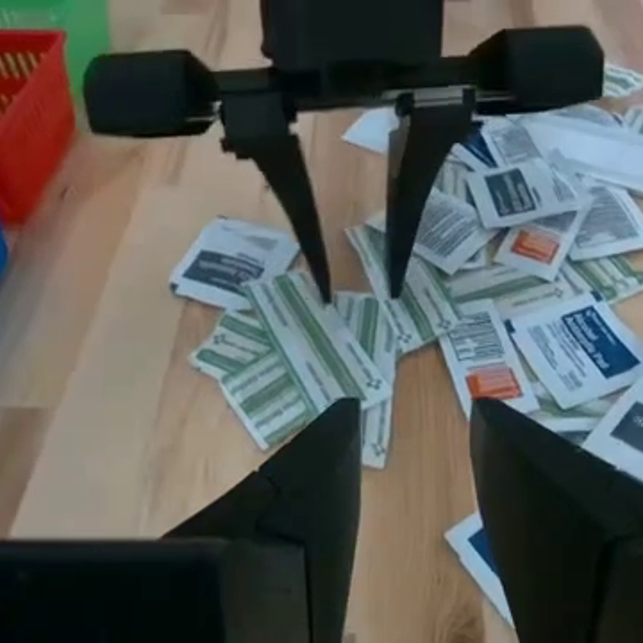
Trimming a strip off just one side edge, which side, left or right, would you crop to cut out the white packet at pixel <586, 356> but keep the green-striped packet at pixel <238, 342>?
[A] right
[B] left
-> A
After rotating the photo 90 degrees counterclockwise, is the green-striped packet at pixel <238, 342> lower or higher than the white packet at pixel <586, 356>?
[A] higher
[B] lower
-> B
